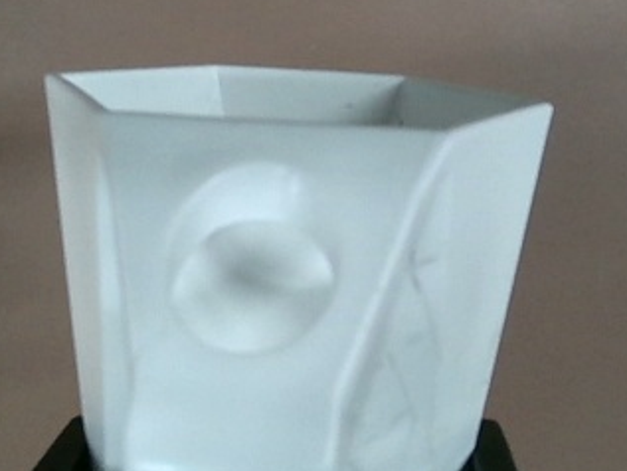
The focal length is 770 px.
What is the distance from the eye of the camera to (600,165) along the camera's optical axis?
436mm

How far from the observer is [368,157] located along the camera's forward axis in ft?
0.317

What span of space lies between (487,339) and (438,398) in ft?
0.044

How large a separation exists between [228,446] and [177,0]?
1.018 ft

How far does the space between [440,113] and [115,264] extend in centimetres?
7.2

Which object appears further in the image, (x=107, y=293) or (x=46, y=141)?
(x=46, y=141)

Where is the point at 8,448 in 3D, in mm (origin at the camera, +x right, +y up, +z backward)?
(-162, -113, -418)

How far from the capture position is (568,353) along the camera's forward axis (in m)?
0.461

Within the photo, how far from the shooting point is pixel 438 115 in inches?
5.78

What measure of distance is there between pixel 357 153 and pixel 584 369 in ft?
1.349

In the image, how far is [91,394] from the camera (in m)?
0.124

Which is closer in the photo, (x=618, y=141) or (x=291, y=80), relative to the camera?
(x=291, y=80)

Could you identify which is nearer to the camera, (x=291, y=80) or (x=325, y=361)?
(x=325, y=361)

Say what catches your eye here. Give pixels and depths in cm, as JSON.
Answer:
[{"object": "cup", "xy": [287, 299], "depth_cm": 10.5}]

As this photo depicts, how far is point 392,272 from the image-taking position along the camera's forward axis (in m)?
0.104

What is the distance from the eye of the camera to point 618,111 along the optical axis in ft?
1.412

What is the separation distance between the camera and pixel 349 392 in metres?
0.109

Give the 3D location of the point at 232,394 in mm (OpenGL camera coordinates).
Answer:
(-11, -22, -109)
